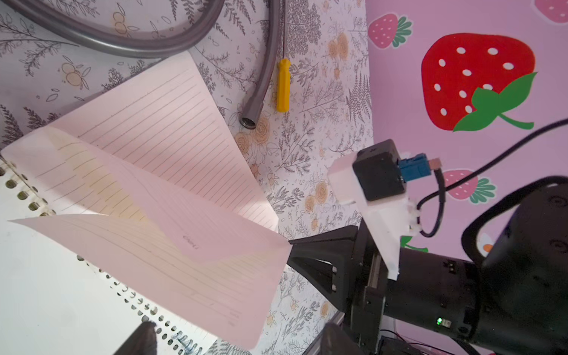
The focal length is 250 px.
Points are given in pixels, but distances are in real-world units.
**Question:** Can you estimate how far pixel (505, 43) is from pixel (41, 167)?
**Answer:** It comes to 0.699 m.

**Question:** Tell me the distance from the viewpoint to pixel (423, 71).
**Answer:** Maybe 0.602 m.

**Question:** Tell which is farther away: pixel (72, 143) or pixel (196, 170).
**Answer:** Pixel (196, 170), I'd say.

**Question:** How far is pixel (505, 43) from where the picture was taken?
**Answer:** Close to 0.524 m.

